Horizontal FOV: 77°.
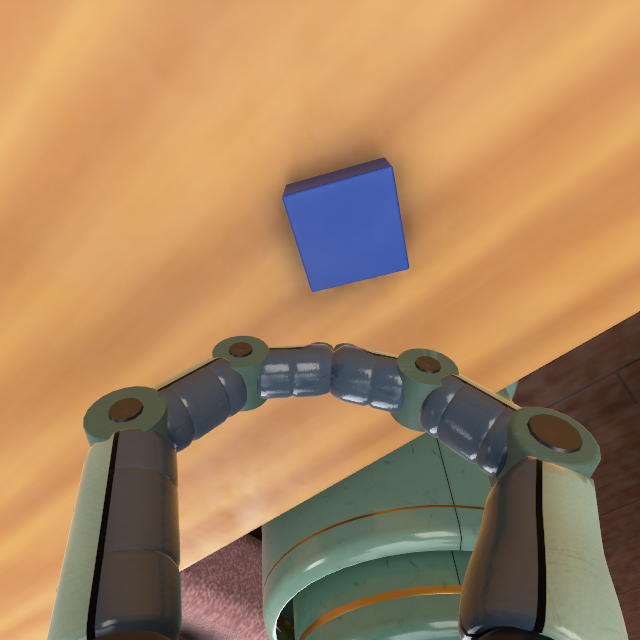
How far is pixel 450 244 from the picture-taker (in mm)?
186

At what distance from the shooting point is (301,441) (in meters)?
0.26

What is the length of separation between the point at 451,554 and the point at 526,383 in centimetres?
64.4

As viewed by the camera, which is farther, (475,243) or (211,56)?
(475,243)

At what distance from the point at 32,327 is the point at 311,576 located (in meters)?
0.27

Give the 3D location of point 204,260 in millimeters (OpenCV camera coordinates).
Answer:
(-55, -28, 190)

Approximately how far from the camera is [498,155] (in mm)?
166

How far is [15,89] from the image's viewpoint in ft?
0.50

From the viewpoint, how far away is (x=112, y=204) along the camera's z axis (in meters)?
0.18

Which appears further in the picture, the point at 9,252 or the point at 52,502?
the point at 52,502

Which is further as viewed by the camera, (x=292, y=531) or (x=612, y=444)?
(x=612, y=444)

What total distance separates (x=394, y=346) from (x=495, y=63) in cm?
13.2

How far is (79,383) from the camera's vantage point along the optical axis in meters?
0.23

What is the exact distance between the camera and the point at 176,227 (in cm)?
18.1

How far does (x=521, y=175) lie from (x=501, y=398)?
5.45 inches

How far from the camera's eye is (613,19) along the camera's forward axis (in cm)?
14.2

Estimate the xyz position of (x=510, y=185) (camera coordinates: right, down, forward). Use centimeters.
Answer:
(8.2, -5.8, 17.2)

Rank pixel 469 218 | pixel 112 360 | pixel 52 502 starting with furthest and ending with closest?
pixel 52 502
pixel 112 360
pixel 469 218

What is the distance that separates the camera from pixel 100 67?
149mm

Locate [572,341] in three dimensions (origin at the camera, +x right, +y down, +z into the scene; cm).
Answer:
(13.6, 1.2, 21.5)

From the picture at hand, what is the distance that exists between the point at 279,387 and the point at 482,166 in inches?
5.64

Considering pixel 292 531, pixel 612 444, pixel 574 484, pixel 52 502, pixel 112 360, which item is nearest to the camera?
pixel 574 484

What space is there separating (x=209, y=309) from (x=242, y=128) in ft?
0.29
